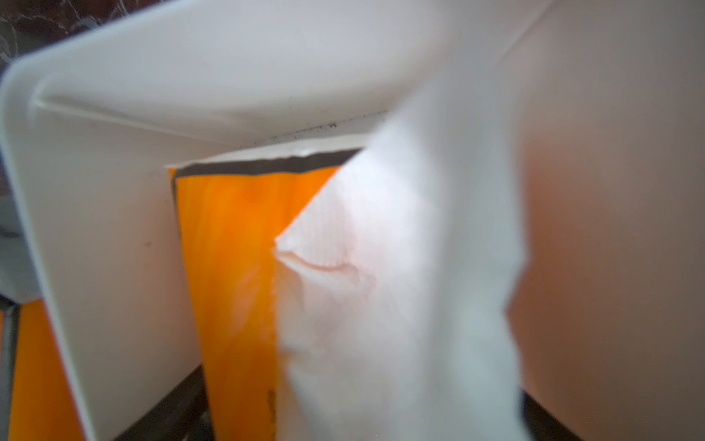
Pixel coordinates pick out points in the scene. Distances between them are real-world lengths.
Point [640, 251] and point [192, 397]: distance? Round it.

Approximately 19 centimetres

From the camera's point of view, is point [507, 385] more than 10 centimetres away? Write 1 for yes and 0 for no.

0

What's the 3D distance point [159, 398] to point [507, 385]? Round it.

Approximately 13 centimetres

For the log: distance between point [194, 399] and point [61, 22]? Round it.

Approximately 23 centimetres

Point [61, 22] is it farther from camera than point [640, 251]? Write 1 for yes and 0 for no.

1

